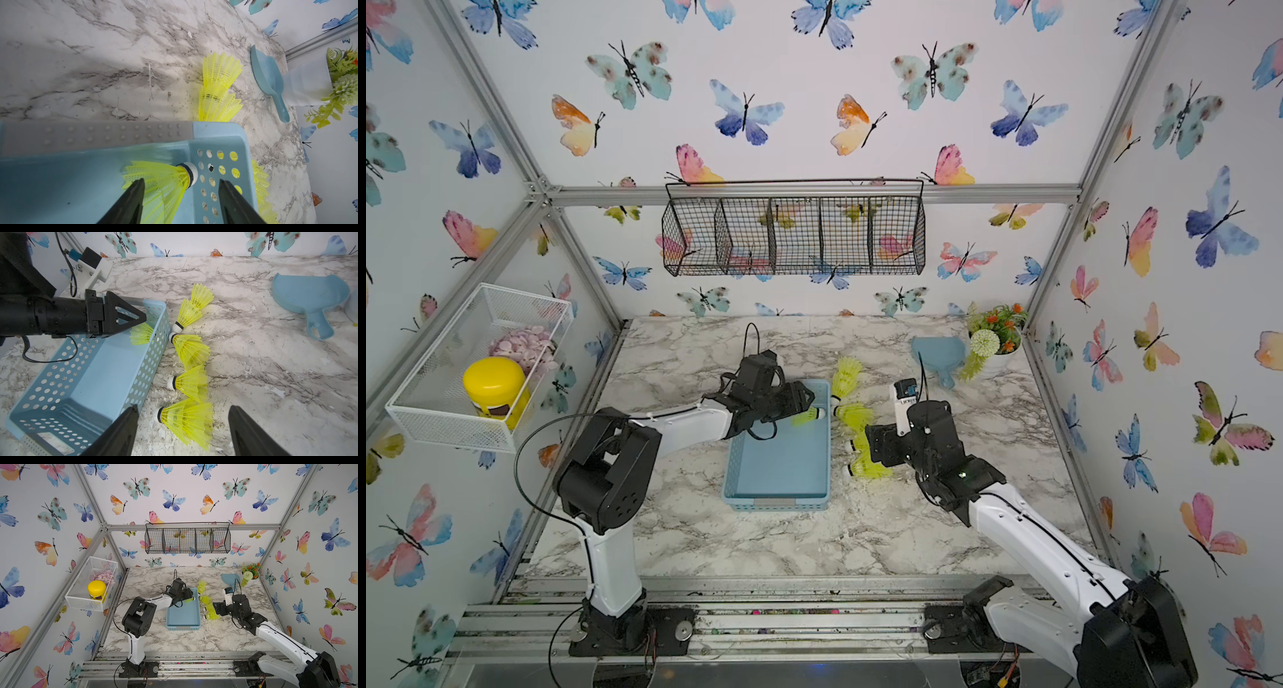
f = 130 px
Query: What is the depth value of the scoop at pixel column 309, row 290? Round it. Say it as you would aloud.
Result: thirty-one centimetres
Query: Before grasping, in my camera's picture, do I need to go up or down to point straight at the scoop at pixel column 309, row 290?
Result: up
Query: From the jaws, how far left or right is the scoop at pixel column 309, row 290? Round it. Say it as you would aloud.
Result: right by thirty-two centimetres
